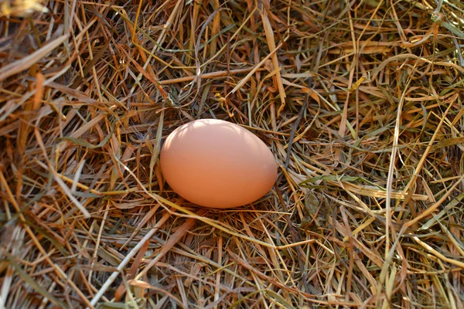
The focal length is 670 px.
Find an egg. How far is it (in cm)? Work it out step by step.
Location: (216, 164)
Edge pixels: (161, 151), (275, 176)
Size in the image = sqrt((275 - 161)^2 + (176 - 151)^2) = 117 px
Real size: about 5.6 cm
Distance = focal length * real size / size in the image = 670 * 5.6 / 117 = 32.1 cm
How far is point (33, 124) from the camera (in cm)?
30.0
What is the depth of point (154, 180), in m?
0.341
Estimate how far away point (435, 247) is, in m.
0.320
